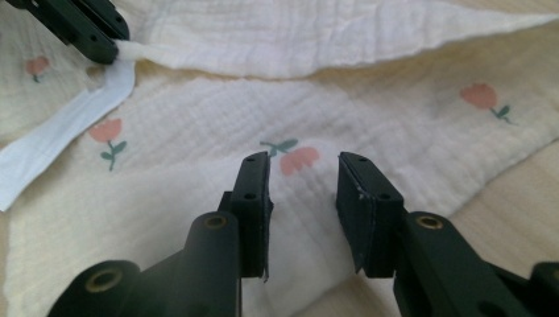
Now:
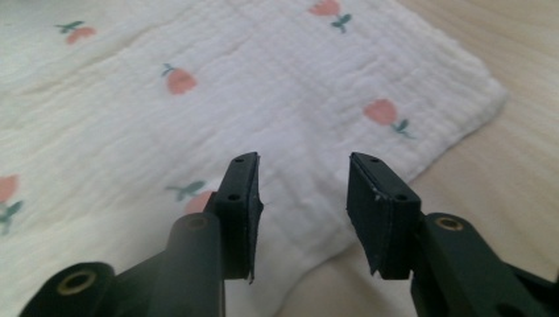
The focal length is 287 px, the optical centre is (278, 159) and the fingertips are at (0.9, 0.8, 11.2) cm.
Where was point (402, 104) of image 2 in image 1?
[503, 91]
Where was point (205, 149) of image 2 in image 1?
[301, 109]
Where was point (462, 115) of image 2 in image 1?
out of view
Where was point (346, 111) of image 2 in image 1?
[442, 91]
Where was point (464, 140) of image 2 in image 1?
out of view
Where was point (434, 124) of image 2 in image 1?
[541, 113]
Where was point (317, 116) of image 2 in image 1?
[411, 93]
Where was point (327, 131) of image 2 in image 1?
[422, 108]
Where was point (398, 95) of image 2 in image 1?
[500, 83]
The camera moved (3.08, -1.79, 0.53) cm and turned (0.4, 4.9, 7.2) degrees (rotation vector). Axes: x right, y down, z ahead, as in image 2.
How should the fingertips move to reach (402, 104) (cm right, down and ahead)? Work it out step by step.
In image 1: (503, 91)
Lens distortion: small
Corrected for the turn = (503, 91) rotated by (-0.4, -4.9, -7.2) degrees = (456, 72)
Disparity in x = 456 - 402 = 54 px
Pixels from centre = 456 - 278 = 178 px
Depth = (focal length * move right - pixels from centre * move ahead) / disparity = (287 * 3.08 - 178 * 0.53) / 54 = (883.96 - 94.34) / 54 = 789.62 / 54 = 14.6 cm
Right of the camera = (x - centre x) * depth / focal length = (402 - 278) * 14.6 / 287 = 6.3 cm
Down from the camera = (y - centre y) * depth / focal length = (104 - 159) * 14.6 / 287 = -2.8 cm
Offset = (right, down, depth) - fingertips = (6.3, -2.8, 14.6) - (0.9, 0.8, 11.2) = (5.4, -3.6, 3.4) cm
Would closing now pinch that exact spot? no
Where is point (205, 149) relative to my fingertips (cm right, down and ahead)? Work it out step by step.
In image 1: (301, 109)
Lens distortion: small
Corrected for the turn = (301, 109) rotated by (-0.4, -4.9, -7.2) degrees = (270, 110)
Disparity in x = 270 - 205 = 65 px
Pixels from centre = 270 - 278 = -8 px
Depth = (focal length * move right - pixels from centre * move ahead) / disparity = (287 * 3.08 - (-8) * 0.53) / 65 = (883.96 - (-4.24)) / 65 = 888.2 / 65 = 13.7 cm
Right of the camera = (x - centre x) * depth / focal length = (205 - 278) * 13.7 / 287 = -3.5 cm
Down from the camera = (y - centre y) * depth / focal length = (149 - 159) * 13.7 / 287 = -0.5 cm
Offset = (right, down, depth) - fingertips = (-3.5, -0.5, 13.7) - (0.9, 0.8, 11.2) = (-4.4, -1.3, 2.5) cm
Would closing now pinch that exact spot? no
